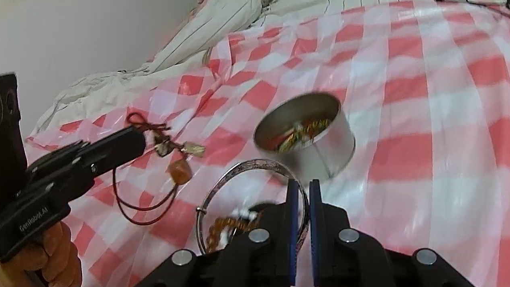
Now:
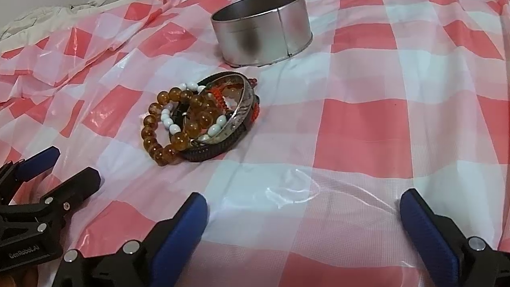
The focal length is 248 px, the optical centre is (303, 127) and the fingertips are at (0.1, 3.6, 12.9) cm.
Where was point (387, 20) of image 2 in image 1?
[429, 126]
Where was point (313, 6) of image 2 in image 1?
[358, 95]
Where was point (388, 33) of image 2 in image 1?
[427, 152]
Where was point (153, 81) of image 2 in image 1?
[210, 197]
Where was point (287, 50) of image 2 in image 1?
[327, 172]
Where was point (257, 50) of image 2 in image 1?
[299, 171]
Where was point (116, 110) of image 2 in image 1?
[180, 223]
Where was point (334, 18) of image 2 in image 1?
[378, 120]
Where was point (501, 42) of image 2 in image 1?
out of view
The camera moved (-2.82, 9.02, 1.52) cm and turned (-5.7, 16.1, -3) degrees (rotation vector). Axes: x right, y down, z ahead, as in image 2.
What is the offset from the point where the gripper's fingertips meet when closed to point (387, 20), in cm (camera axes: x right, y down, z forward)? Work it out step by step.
In image 1: (429, 126)
Lens distortion: too large to triangulate
Depth by eye ~ 22.6 cm
Right of the camera ~ 8.5 cm
Down from the camera ~ -11.0 cm
Offset = (right, down, depth) - fingertips = (8.5, -11.0, 22.6) - (0.1, 3.6, 12.9) = (8.4, -14.6, 9.7) cm
Would the fingertips close on that exact spot? no
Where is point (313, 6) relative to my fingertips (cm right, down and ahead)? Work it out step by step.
In image 1: (358, 95)
Lens distortion: too large to triangulate
Depth by eye ~ 30.4 cm
Right of the camera ~ 1.3 cm
Down from the camera ~ -16.3 cm
Offset = (right, down, depth) - fingertips = (1.3, -16.3, 30.4) - (0.1, 3.6, 12.9) = (1.2, -19.9, 17.5) cm
Would the fingertips close on that exact spot? no
